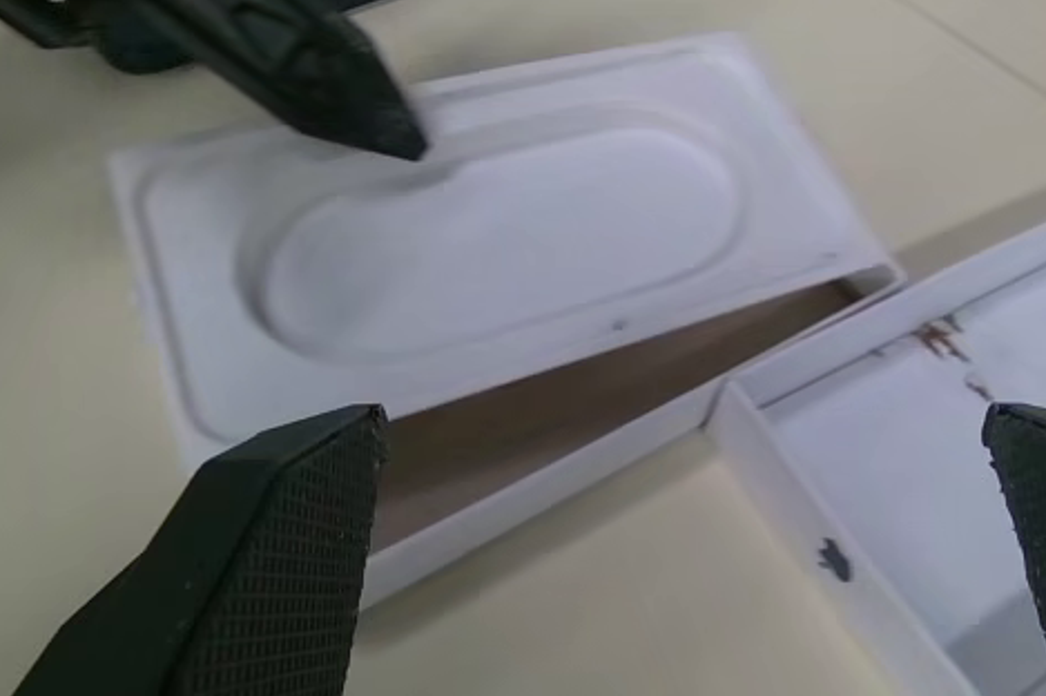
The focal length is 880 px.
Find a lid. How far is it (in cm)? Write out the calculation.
Location: (605, 201)
Edge pixels: (148, 309), (820, 159)
Span in pixels = √((820 - 148)² + (309 - 159)²) = 689 px
Physical span ≈ 17.5 cm
Distance from the camera = focal length · physical span / span in pixels = 880 · 17.5 / 689 = 22.4 cm
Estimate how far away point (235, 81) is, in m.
0.21
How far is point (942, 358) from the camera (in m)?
0.23
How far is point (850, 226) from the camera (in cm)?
23.5
